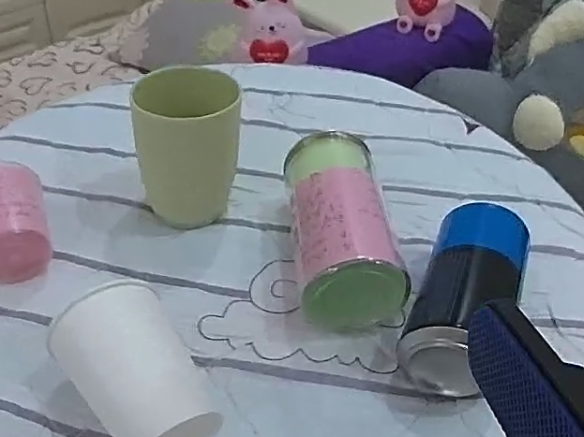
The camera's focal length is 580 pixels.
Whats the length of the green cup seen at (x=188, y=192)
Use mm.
In the real world, the longest dimension of the green cup seen at (x=188, y=192) is about 121 millimetres.
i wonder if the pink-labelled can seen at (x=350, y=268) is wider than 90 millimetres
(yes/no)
no
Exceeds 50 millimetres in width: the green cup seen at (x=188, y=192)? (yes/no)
yes
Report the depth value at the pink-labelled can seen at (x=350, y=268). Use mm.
The distance from the camera to the pink-labelled can seen at (x=350, y=268) is 314 millimetres.
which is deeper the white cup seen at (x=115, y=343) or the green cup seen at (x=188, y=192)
Of the white cup seen at (x=115, y=343) and the green cup seen at (x=188, y=192), the one sitting further away is the green cup.
